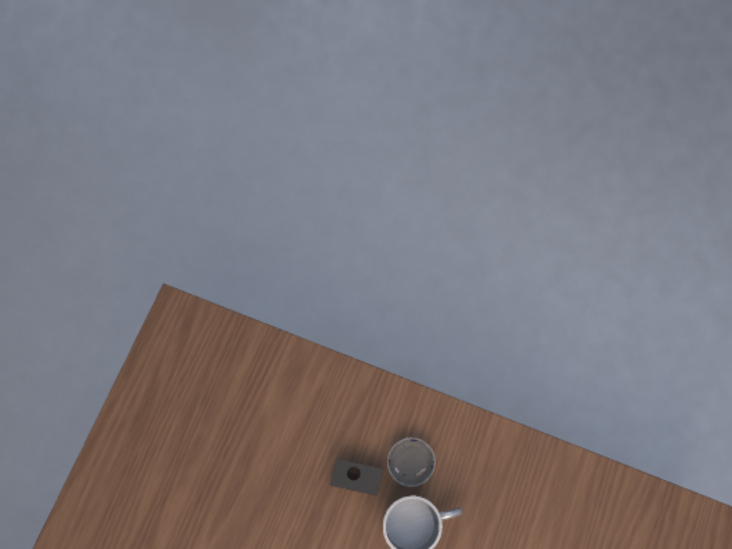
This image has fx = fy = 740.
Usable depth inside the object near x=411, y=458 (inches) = 0.9 in
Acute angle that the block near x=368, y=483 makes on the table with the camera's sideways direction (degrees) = 13°
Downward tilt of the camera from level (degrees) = 73°
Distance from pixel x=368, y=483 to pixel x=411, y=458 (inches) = 3.2 in
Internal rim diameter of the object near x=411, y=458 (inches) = 2.6 in
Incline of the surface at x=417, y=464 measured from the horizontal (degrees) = 0°
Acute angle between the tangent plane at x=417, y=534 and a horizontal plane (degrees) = 0°
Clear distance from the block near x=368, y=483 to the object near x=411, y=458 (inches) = 0.3 in
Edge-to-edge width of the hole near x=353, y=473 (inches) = 0.8 in
